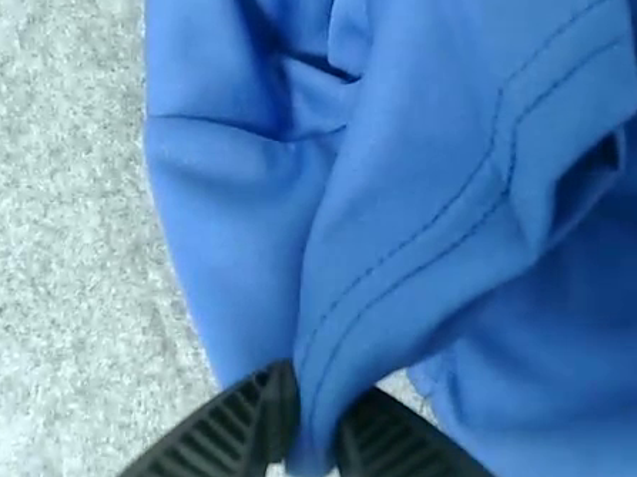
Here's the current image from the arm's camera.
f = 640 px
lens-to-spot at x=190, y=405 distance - 190mm
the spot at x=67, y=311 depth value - 201mm
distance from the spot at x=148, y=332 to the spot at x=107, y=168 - 50mm
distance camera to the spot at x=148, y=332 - 194mm
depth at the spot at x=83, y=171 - 198mm
